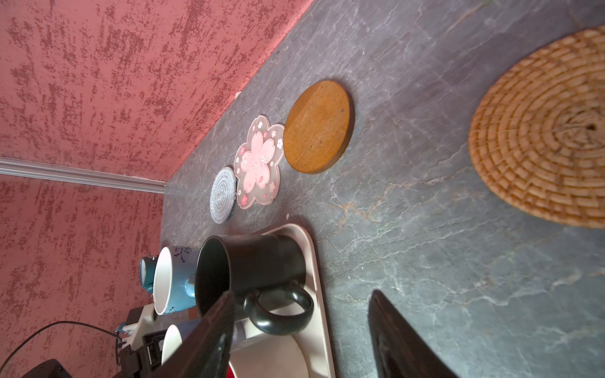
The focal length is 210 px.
What's the image-vertical offset of the wicker disc @ 536,138 from the gripper's line in the wrist camera?
Up 5.3 cm
If the end effector travels 12 cm straight along where it's pointed, does it stop short of the black mug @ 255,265? Answer yes or no.
No
The wicker disc @ 536,138 sideways from the fingers: how far?
Right 14.9 cm
how far ahead of the gripper tips is the flower coaster @ 259,155 along its axis
Approx. 27.9 cm
So is the black mug left of the fingers, or right of them?
Left
